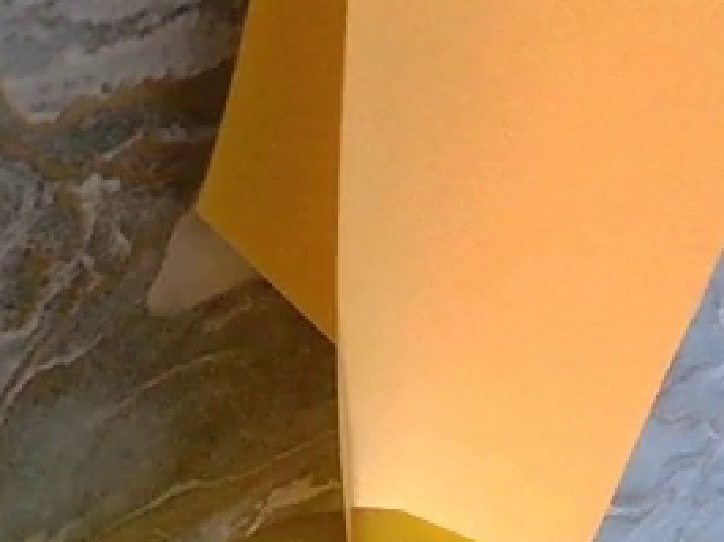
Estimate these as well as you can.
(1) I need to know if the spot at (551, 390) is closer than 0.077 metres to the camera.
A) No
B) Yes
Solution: A
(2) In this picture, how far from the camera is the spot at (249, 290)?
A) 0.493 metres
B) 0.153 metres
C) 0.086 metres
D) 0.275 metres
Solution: C
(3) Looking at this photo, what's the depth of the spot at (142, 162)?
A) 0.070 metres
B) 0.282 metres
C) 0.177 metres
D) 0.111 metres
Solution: A
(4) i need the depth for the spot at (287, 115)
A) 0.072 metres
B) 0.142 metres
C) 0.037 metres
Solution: A
